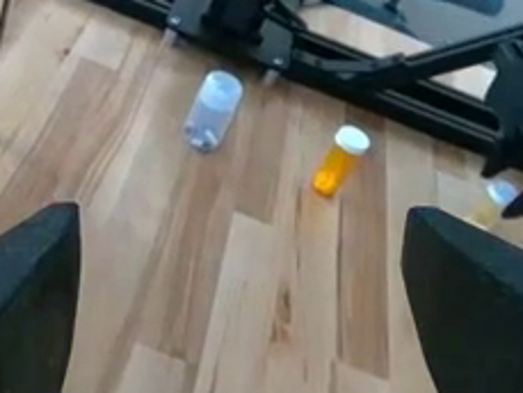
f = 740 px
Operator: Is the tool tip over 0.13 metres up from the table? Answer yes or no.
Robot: yes
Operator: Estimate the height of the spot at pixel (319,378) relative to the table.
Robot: around 0.000 metres
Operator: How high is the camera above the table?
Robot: around 0.412 metres
